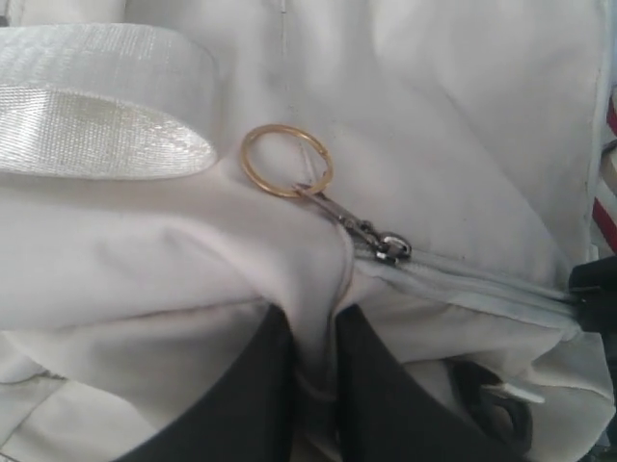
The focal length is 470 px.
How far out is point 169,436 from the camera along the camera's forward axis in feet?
0.212

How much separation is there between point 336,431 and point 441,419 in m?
0.044

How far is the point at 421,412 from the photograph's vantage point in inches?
2.79

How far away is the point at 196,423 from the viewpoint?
6.8 centimetres

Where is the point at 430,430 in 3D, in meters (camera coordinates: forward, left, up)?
(0.066, -0.017, -0.030)

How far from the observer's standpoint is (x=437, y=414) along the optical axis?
7.1 cm

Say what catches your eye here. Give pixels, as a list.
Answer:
- satin handle (95, 126)
- gold ring (285, 160)
- small grey zipper slider (391, 246)

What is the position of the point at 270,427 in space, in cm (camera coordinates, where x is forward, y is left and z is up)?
(6.8, 0.5, -3.1)

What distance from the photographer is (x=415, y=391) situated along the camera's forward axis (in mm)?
77

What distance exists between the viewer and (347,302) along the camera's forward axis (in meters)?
0.116

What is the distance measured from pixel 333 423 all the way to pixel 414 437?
0.046m

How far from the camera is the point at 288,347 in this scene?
97 mm

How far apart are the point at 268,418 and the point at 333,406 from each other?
0.132 feet

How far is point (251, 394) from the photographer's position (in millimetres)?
77
